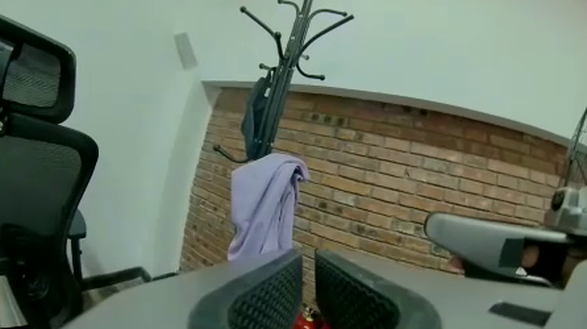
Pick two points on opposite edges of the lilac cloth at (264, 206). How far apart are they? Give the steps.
Real size ~ 15.6 cm
Opposite edges: (231, 205), (293, 208)
Size in pixels = sqrt((293 - 231)**2 + (208 - 205)**2) = 62 px
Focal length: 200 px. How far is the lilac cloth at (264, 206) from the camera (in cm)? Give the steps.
Depth = focal length * real size / size in pixels = 200 * 15.6 / 62 = 50.3 cm
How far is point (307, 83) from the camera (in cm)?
86.2
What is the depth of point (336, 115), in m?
0.940
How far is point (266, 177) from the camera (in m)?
0.476
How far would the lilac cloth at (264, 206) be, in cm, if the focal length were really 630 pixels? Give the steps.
Depth = focal length * real size / size in pixels = 630 * 15.6 / 62 = 158.5 cm
